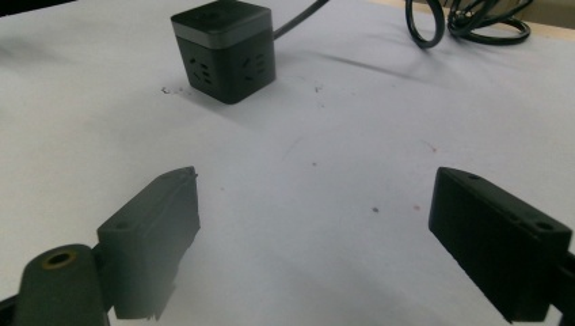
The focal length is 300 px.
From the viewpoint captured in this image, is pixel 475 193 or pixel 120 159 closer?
pixel 475 193

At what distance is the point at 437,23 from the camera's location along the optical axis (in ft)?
0.784

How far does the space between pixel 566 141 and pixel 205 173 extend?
8.87 inches

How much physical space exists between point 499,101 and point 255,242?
0.206 meters

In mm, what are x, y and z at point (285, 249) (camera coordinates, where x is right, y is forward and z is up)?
(-1, 142, -42)

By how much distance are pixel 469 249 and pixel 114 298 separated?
0.301ft

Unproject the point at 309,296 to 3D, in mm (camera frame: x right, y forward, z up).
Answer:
(10, 126, -57)

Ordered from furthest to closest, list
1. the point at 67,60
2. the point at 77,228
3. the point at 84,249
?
the point at 67,60 → the point at 77,228 → the point at 84,249

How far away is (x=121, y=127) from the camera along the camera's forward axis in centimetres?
21.8

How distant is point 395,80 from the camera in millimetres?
247

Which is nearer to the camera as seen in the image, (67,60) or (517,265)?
(517,265)

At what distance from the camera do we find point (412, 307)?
12.0 centimetres

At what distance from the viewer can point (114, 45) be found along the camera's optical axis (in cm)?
32.9

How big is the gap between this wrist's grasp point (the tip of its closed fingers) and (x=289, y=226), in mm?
47

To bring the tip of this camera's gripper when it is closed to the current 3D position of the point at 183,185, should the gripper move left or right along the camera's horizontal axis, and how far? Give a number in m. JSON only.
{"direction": "left", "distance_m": 0.038}

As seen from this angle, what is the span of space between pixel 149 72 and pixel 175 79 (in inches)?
1.30

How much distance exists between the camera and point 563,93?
22.0cm

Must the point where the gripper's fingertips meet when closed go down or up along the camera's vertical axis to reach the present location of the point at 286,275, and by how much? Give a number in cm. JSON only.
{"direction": "down", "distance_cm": 4.4}

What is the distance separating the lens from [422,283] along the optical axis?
0.416 ft

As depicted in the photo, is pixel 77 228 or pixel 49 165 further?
pixel 49 165

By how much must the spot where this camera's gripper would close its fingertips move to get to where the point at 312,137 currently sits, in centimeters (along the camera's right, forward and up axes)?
(0.8, 8.6, 2.3)

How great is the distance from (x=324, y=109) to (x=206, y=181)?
10.3cm

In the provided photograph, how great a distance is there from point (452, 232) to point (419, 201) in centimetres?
7.2

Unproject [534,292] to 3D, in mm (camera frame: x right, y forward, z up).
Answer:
(55, 65, -29)

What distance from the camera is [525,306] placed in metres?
0.066

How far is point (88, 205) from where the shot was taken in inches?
6.55

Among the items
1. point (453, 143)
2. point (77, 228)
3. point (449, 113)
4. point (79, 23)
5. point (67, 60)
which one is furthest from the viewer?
point (79, 23)
